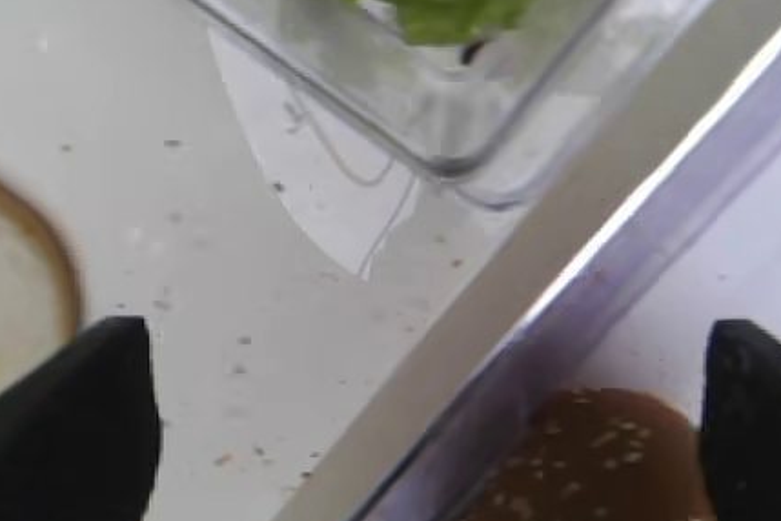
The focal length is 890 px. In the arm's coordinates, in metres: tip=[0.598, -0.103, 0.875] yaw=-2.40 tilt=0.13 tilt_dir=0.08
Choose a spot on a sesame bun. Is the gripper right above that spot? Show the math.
Sesame bun: pixel (583, 507)
Going straight down, the gripper lands at: (467, 158)
Gap right in the picture ≈ 0.027 m
Gap up in the picture ≈ -0.049 m
Picture right, in the arm's axes = (cos(yaw), sin(yaw)) = (cos(-2.40), sin(-2.40)) = (-0.737, -0.675)
Picture up, in the arm's axes = (-sin(yaw), cos(yaw)) = (0.675, -0.737)
Move = gap right * picture right + gap up * picture up = 0.027 * (-0.737, -0.675) + (-0.049) * (0.675, -0.737) = (-0.053, 0.018) m
Target = tip + move = (0.598, -0.103) + (-0.053, 0.018) = (0.545, -0.085) m
Length of the move = sqrt((-0.053)^2 + 0.018^2) = 0.056 m
Lined up (within 0.02 m)? 0.056 >= 0.02, so no
